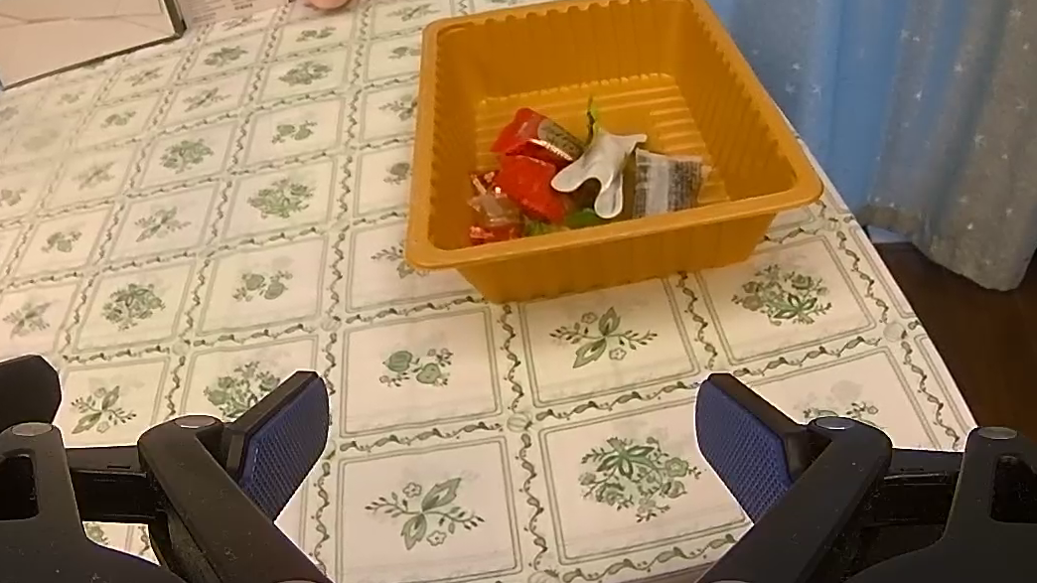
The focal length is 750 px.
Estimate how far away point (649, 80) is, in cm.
57.6
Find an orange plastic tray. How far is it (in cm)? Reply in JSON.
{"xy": [661, 65], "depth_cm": 57.6}
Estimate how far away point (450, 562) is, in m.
0.305
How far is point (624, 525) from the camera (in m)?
0.307
